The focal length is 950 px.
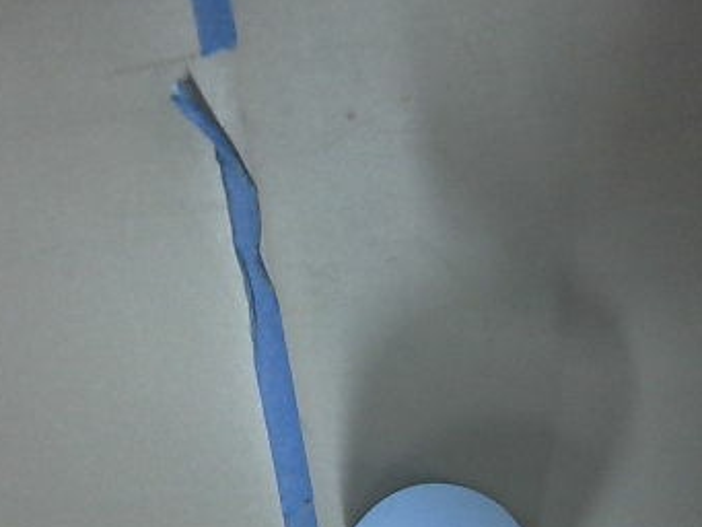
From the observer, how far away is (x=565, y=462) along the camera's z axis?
0.888ft

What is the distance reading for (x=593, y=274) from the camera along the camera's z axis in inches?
9.96

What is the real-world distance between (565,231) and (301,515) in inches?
4.64

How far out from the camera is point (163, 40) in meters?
0.252

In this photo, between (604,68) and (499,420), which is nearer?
(604,68)

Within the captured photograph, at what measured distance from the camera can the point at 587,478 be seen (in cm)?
27.1

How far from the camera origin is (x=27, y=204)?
27.2 cm

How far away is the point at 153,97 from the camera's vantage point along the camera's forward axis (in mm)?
257

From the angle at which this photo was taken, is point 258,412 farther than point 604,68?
Yes

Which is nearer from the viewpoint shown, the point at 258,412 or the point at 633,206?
the point at 633,206

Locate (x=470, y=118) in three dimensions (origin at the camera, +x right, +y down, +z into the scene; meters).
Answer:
(0.031, -0.038, 0.245)

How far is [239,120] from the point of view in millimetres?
255

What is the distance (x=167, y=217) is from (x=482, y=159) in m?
0.088

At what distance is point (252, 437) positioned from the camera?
0.284 metres

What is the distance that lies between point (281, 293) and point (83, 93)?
0.075m

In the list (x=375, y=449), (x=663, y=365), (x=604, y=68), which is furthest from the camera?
(x=375, y=449)

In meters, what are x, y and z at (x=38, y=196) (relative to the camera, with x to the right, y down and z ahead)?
(-0.086, -0.018, 0.270)

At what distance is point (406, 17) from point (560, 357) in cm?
10.1

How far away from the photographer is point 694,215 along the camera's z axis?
0.244m

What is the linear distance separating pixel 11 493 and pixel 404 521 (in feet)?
0.423

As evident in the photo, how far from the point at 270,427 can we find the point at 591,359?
0.312ft

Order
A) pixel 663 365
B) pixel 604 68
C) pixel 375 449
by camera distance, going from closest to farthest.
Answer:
1. pixel 604 68
2. pixel 663 365
3. pixel 375 449

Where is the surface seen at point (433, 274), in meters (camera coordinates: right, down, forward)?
(0.023, 0.003, 0.260)
